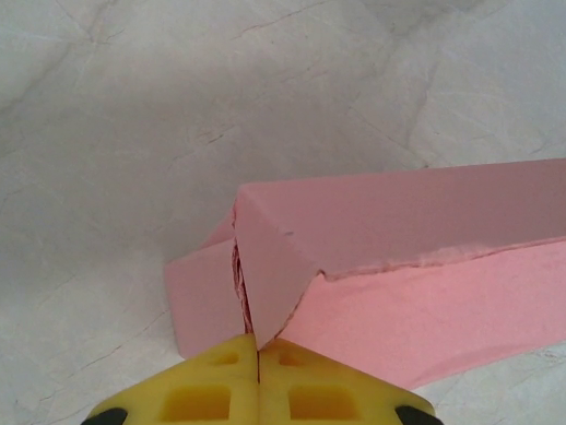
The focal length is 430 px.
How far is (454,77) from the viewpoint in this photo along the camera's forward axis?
0.900 ft

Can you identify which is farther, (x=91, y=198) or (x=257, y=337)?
(x=91, y=198)

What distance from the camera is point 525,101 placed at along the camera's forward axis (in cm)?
29.8

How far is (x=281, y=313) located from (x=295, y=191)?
0.107ft

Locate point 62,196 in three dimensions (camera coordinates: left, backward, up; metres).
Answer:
(0.092, -0.173, 0.007)

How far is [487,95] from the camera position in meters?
0.28

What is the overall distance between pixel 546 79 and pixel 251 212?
30.6cm

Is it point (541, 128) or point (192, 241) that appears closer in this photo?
point (192, 241)

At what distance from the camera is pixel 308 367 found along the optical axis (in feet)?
0.25

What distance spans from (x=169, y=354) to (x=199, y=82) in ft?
0.41

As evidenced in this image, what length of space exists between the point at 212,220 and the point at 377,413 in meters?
0.14

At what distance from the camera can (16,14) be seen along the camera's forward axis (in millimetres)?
174

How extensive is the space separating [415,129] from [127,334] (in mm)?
191

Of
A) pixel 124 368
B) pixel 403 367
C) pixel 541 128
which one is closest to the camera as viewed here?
pixel 403 367

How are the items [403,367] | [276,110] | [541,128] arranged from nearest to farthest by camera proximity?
[403,367]
[276,110]
[541,128]

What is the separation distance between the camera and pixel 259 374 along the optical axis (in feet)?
0.24

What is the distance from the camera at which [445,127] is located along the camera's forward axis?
0.27 m

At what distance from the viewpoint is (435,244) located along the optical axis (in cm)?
9.2

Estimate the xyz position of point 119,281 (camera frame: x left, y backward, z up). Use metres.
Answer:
(0.069, -0.178, -0.029)

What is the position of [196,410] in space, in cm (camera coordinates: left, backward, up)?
(1.5, -7.2, -3.3)

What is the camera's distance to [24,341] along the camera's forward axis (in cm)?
16.1

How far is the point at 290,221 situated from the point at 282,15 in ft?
0.58

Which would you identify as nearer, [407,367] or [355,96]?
[407,367]
